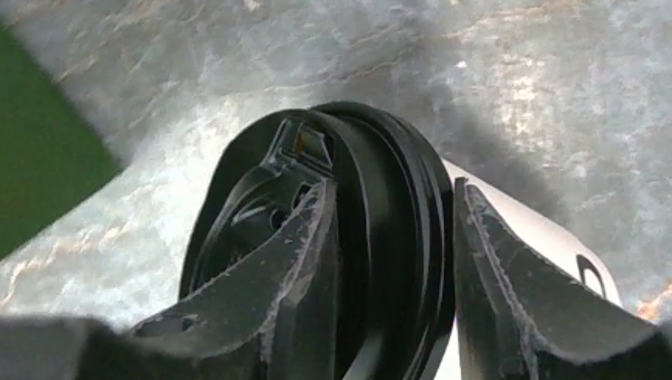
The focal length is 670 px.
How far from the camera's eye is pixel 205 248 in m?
0.18

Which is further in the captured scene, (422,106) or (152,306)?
(152,306)

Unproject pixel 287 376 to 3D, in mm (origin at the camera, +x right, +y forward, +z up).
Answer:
(-5, 73, -19)

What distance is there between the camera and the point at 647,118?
0.24 m

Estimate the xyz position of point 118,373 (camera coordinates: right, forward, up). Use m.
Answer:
(-0.012, 0.041, -0.010)

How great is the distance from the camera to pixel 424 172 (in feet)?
0.48

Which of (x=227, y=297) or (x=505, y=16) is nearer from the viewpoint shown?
(x=227, y=297)

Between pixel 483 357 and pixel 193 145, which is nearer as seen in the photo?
pixel 483 357

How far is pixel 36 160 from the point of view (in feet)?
0.76

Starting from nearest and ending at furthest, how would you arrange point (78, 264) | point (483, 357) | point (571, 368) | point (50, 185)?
1. point (571, 368)
2. point (483, 357)
3. point (50, 185)
4. point (78, 264)

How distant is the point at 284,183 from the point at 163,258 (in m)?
0.14

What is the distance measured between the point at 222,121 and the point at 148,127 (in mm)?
29

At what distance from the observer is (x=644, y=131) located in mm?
242

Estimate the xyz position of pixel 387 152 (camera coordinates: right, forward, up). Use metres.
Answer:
(0.012, 0.150, 0.009)

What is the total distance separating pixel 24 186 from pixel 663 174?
8.80 inches

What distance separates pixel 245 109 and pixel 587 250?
13.8 centimetres

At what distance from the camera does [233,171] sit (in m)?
0.17

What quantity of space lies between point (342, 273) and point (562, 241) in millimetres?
117

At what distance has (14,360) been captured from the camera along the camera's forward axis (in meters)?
0.04

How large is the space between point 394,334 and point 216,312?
0.06 m

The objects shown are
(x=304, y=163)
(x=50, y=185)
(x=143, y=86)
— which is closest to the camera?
(x=304, y=163)

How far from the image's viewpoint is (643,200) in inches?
9.88

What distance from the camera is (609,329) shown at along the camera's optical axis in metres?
0.07
